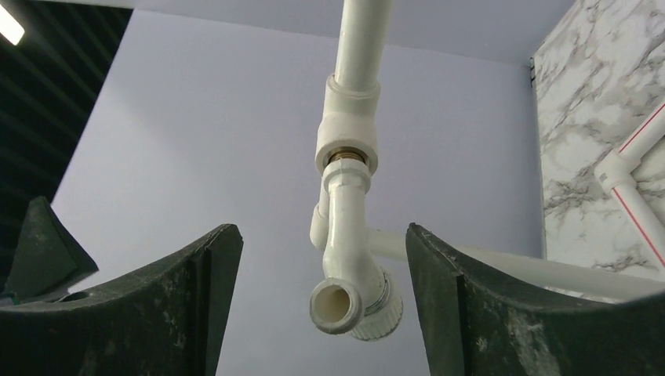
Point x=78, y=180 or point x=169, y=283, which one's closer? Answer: point x=169, y=283
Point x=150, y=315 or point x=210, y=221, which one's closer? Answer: point x=150, y=315
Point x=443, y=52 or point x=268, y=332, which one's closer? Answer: point x=268, y=332
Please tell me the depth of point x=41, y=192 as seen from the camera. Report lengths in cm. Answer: 216.3 centimetres
